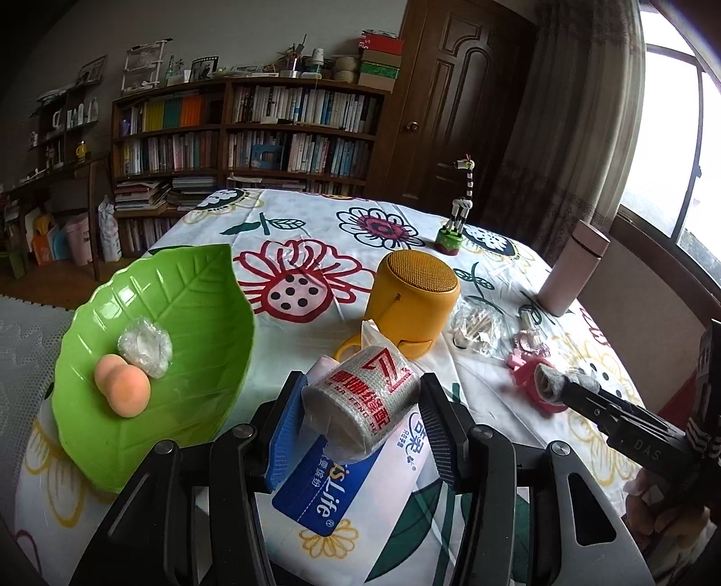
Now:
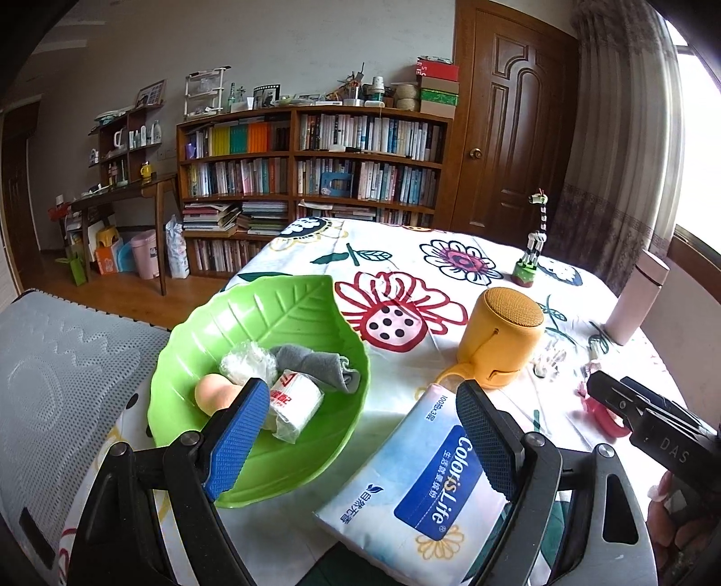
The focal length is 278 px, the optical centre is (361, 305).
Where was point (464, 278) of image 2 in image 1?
[381, 245]
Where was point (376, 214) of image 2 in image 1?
[306, 186]
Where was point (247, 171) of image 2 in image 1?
[178, 146]
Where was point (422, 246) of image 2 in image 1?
[339, 213]
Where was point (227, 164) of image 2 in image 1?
[159, 139]
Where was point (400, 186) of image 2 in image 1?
[332, 158]
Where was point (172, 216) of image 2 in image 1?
[105, 197]
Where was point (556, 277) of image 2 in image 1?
[485, 247]
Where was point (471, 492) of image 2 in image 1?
[363, 482]
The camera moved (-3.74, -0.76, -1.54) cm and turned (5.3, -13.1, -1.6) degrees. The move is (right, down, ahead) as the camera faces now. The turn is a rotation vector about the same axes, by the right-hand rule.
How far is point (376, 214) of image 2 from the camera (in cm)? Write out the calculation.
Match in image 1: (306, 186)
Lens distortion: too large to triangulate
Estimated depth: about 147.1 cm
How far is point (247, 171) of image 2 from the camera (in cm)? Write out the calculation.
Match in image 1: (178, 146)
Lens distortion: too large to triangulate
Estimated depth: about 139.5 cm
